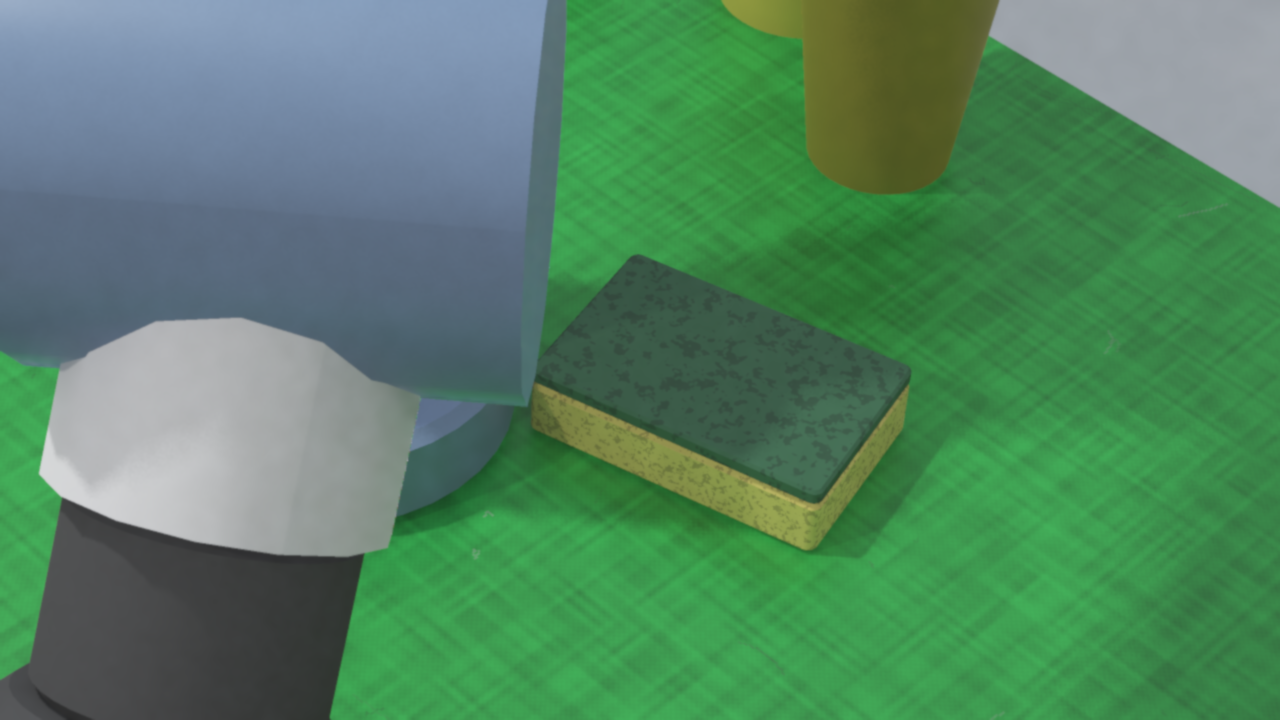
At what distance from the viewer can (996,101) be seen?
1.025 m

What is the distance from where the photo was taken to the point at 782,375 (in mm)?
872

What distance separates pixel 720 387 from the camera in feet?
2.844

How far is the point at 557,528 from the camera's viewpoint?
33.77 inches

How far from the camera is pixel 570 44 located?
1038 mm

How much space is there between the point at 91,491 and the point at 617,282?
1.351 ft

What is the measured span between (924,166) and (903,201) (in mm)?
15

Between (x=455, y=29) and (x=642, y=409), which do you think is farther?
(x=642, y=409)

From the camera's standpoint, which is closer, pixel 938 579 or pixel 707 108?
pixel 938 579

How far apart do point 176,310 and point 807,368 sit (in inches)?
16.09

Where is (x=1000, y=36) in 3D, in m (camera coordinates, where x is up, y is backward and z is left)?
(0.257, -2.169, -0.286)

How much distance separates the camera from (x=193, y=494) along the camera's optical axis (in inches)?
19.50

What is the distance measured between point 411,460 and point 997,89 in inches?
12.21

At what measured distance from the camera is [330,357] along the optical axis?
1.630ft

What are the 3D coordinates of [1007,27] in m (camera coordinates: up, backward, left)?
(0.265, -2.178, -0.293)

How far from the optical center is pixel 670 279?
90.3 cm
